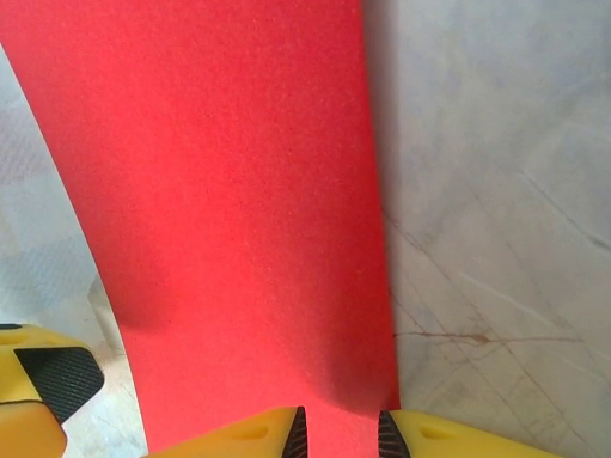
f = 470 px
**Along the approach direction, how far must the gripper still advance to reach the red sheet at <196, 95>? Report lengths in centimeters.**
About 2.1 cm.

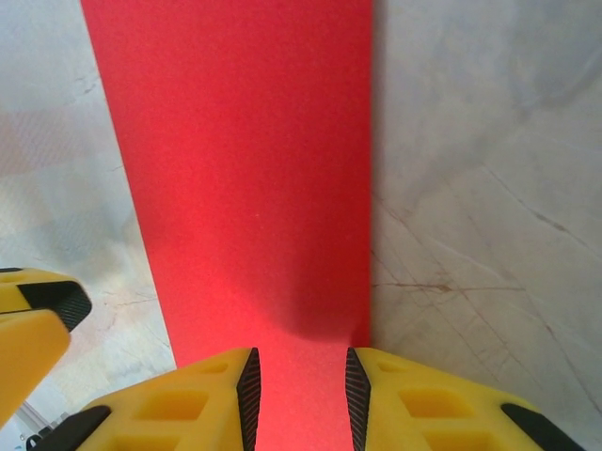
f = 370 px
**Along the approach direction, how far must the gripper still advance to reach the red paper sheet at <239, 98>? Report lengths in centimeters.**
About 2.5 cm.

